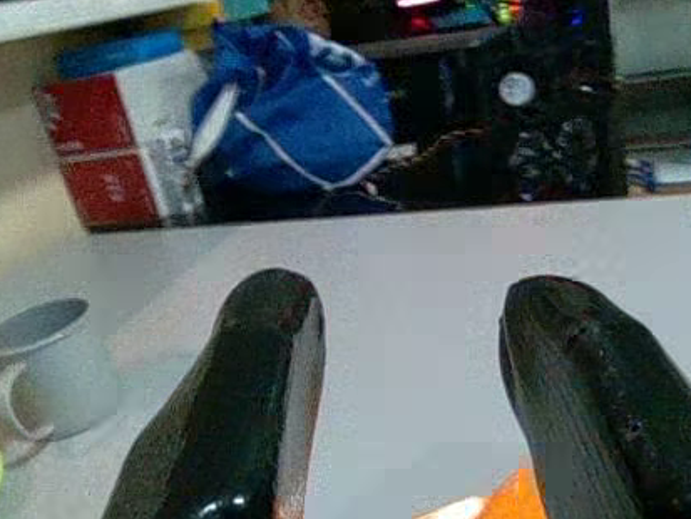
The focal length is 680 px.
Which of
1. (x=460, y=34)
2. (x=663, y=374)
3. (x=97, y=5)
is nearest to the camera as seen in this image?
(x=663, y=374)

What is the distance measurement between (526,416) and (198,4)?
97.2 cm

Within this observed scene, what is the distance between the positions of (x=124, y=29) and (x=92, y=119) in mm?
196

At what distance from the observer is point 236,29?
0.897 meters

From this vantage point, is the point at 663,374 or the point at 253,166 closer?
the point at 663,374

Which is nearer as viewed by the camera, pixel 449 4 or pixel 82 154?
pixel 82 154

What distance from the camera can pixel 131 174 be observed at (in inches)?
36.24

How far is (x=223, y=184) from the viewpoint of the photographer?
3.096 feet

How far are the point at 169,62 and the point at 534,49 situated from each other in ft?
1.698

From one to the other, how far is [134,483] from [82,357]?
43.9 cm

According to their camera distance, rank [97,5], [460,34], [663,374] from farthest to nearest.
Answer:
[460,34]
[97,5]
[663,374]

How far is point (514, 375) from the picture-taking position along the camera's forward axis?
3.92 inches

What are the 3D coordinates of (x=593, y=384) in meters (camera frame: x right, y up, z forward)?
(0.026, -0.013, 0.070)

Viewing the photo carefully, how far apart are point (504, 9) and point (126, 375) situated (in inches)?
37.16

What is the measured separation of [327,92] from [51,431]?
56.7 centimetres

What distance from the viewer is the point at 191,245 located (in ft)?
2.602

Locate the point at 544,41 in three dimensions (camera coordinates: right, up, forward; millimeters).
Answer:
(299, 326, 1010)

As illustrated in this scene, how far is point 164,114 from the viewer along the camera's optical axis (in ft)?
3.079

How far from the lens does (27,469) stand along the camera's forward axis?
44.2 cm

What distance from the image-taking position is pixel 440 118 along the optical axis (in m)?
1.064

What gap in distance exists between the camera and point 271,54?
0.895 meters

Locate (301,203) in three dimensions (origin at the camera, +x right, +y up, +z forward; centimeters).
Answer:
(-5.6, 7.4, 90.3)

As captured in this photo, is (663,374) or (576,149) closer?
(663,374)
